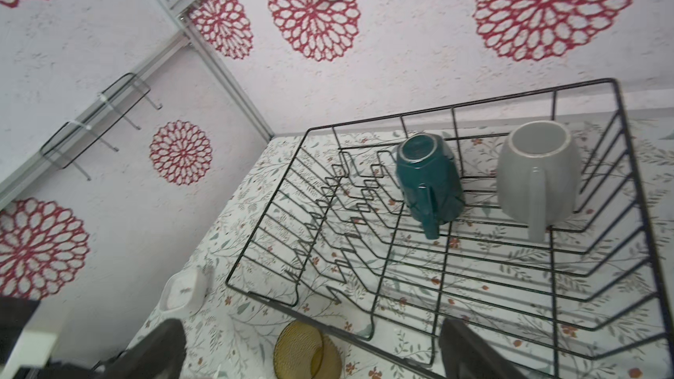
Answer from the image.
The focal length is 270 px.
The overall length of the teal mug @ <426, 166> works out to 12 centimetres.
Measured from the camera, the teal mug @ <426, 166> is 34 centimetres away.
